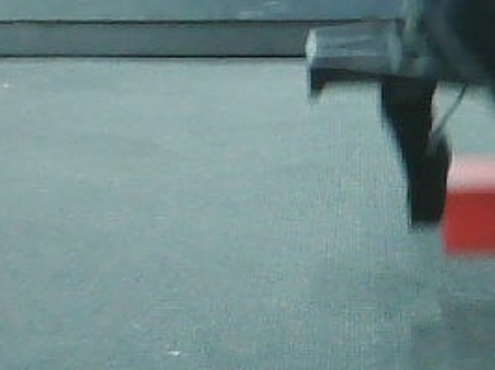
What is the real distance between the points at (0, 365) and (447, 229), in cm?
20.8
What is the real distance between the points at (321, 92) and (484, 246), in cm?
10.6
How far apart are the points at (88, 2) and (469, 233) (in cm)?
82.6
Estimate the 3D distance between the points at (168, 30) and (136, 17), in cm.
4.1
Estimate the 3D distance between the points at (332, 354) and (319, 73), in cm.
12.0
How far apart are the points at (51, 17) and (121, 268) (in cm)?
71.1
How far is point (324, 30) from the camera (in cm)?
108.0
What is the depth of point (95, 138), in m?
0.77
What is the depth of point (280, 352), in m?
0.41
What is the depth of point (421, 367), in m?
0.39
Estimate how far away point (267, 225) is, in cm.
56.5
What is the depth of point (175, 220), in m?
0.58
